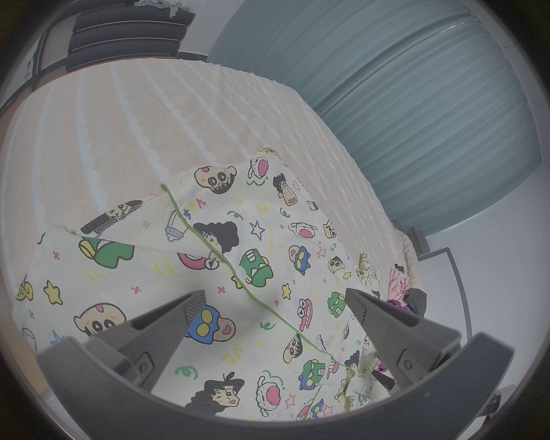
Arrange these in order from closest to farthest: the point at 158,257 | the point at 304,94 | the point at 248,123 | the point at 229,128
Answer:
1. the point at 158,257
2. the point at 229,128
3. the point at 248,123
4. the point at 304,94

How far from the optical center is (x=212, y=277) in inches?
5.56

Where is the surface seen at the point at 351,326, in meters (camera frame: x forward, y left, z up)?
(0.244, -0.158, -0.220)

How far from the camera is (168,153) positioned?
0.166 m

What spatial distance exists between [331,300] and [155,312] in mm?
269

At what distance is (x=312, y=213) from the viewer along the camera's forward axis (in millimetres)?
297

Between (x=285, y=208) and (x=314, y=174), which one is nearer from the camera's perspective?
(x=285, y=208)

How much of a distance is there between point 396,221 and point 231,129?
73.32 inches

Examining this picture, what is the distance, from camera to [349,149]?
1208 millimetres

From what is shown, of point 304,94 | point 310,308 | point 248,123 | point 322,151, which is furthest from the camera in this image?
point 304,94

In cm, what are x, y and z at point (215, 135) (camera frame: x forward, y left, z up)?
(23.3, 10.5, 15.3)

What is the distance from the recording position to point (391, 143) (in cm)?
99.7

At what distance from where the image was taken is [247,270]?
0.170 metres

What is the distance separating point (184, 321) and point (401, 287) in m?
0.761

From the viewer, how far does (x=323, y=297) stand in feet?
0.775

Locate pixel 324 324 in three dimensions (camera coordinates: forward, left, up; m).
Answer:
(0.210, -0.084, -0.173)

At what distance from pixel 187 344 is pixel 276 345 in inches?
4.03

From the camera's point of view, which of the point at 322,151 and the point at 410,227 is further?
the point at 410,227

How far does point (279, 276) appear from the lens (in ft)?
0.629

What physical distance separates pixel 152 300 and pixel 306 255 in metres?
0.219

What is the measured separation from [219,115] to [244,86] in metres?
0.291

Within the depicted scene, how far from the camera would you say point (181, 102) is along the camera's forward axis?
0.691 ft

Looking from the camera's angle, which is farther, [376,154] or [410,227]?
[410,227]
